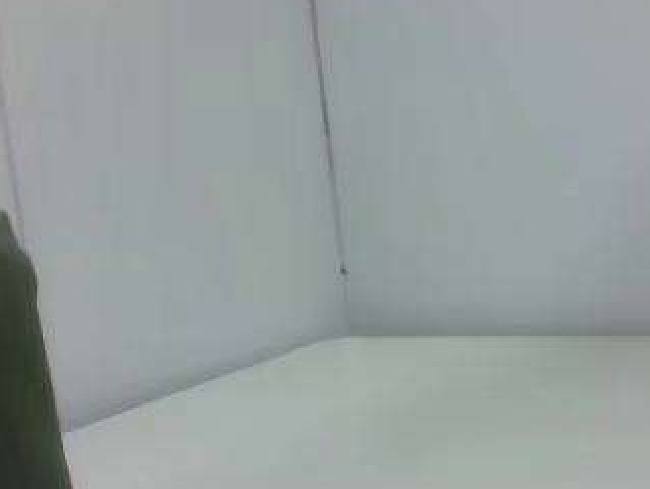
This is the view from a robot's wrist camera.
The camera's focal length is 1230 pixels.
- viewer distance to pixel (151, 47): 1107 millimetres.
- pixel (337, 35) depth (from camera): 1249 millimetres.
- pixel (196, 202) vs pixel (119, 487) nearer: Pixel (119, 487).
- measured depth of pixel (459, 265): 1185 millimetres.
